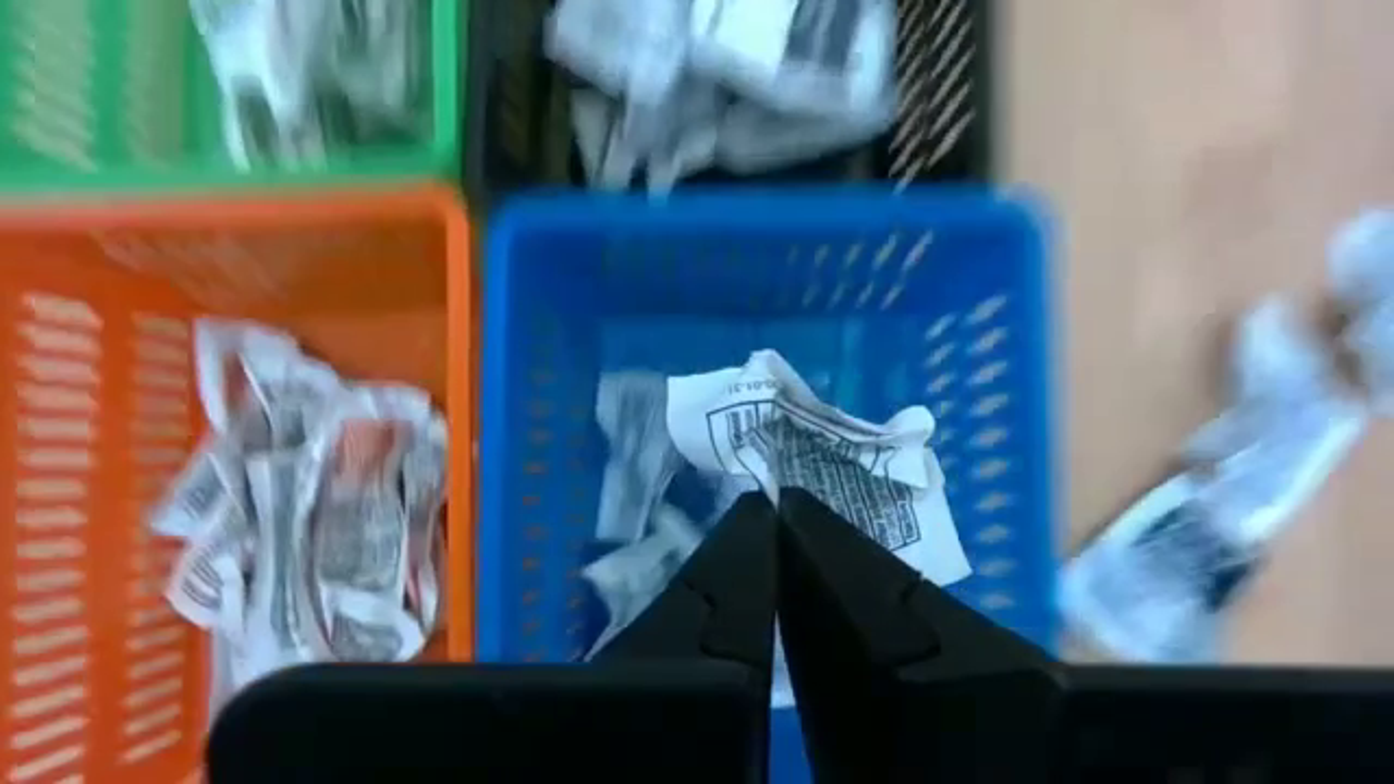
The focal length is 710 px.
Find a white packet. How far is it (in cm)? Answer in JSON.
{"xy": [1155, 580], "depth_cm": 18.4}
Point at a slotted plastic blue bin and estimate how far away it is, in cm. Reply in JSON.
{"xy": [874, 282], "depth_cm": 17.2}
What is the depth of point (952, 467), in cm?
16.7
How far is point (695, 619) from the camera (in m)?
0.065
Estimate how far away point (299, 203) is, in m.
0.147
